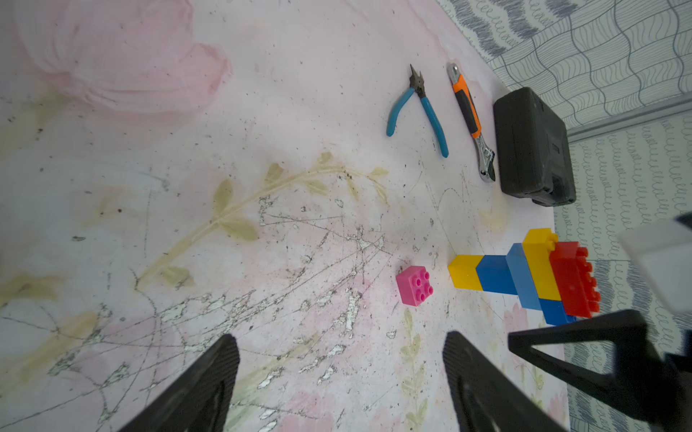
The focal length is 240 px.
Query: Estimate the camera's range to the light blue block located at column 524, row 276. (Unit: centimeters) Answer in JSON.
Result: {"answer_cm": 26.7}
Query: Of the two, the wrench located at column 471, row 120 and the pliers located at column 433, row 121, which one is farther back? Answer in JSON.
Result: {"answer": "wrench"}
Query: Which is farther out, point column 463, row 340 or point column 483, row 194? Answer in JSON.
Result: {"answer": "point column 483, row 194"}
Query: How far does point column 568, row 287 lie from the point of view of this shot in centimeters? Answer in JSON.
Result: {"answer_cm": 23.9}
Query: Please tell me the depth of point column 558, row 51 as seen from the camera. (Unit: centimeters) Answer in JSON.
Result: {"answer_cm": 50.0}
Query: How far into the scene is point column 396, row 268, counting from the camera in centimeters? Answer in JSON.
Result: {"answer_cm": 28.0}
Query: Please report the distance between the lens and point column 227, row 279. (Unit: centimeters) Answer in JSON.
Result: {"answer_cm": 17.9}
Query: Need depth of point column 510, row 176 from the camera. (Unit: centimeters) Answer in JSON.
Result: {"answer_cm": 45.7}
